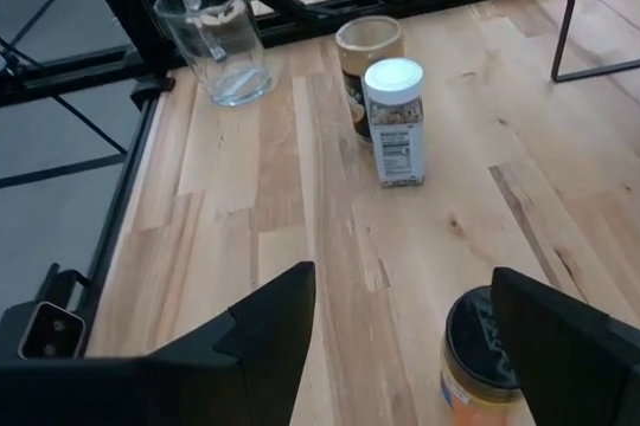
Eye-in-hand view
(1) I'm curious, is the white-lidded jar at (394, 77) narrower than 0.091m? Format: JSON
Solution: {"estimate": true}
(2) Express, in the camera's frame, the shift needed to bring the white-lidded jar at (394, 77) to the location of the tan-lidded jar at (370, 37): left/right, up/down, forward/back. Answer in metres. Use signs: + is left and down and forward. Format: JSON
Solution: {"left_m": 0.018, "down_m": -0.055, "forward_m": 0.053}
